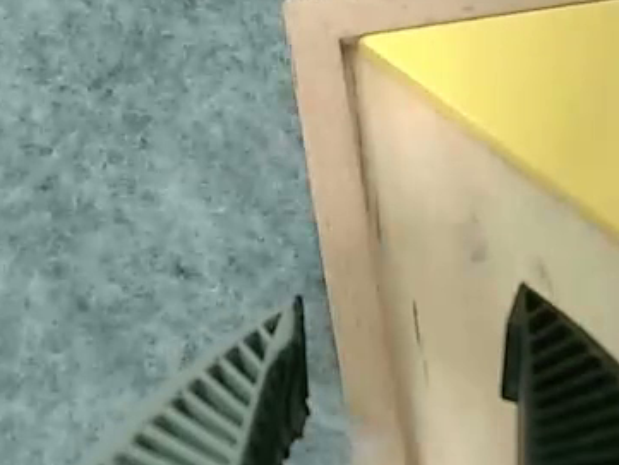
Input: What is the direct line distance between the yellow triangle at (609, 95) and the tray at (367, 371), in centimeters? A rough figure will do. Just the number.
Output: 7
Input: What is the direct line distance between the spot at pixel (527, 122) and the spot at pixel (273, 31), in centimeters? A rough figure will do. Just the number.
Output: 6
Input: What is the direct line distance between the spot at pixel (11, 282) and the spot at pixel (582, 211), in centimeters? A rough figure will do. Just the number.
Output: 12
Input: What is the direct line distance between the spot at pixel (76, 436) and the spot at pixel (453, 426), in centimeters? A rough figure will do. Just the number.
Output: 8
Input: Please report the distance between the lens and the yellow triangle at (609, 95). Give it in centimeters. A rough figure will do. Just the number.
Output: 15
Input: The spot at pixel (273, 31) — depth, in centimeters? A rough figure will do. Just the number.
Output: 16
